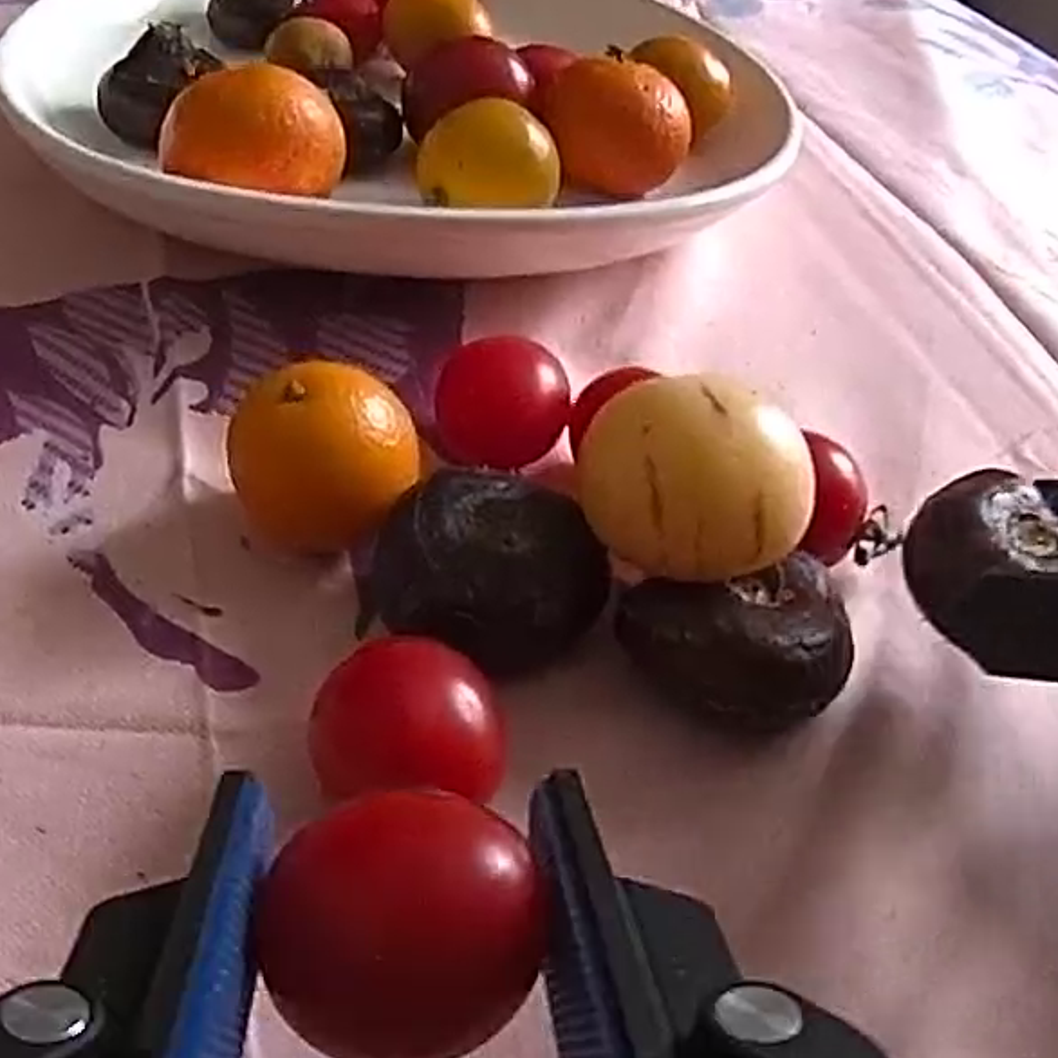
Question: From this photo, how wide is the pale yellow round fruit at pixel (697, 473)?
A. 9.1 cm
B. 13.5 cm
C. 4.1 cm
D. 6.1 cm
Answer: C.

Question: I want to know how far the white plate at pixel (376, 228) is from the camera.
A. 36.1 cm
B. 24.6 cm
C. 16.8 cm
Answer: B.

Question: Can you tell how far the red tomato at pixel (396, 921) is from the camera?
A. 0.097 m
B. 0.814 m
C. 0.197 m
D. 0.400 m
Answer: A.

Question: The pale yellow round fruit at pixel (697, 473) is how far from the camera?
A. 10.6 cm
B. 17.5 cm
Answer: B.

